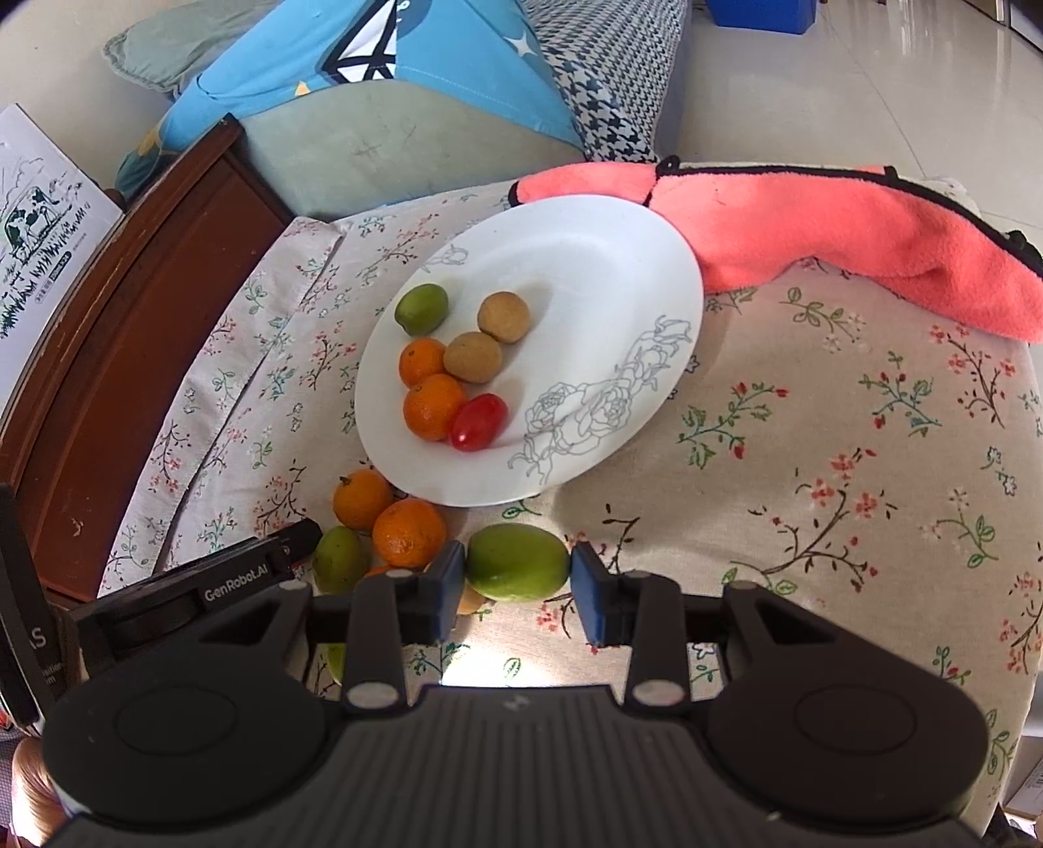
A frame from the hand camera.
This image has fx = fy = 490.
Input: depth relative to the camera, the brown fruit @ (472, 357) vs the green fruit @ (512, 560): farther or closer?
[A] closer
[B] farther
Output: B
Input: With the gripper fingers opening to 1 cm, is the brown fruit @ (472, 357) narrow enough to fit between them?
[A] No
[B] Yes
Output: A
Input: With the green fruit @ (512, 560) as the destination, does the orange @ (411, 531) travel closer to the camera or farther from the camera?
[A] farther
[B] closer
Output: B
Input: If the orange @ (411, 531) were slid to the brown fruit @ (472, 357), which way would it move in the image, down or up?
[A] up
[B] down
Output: A
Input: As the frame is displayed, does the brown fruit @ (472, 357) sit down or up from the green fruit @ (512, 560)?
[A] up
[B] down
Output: A
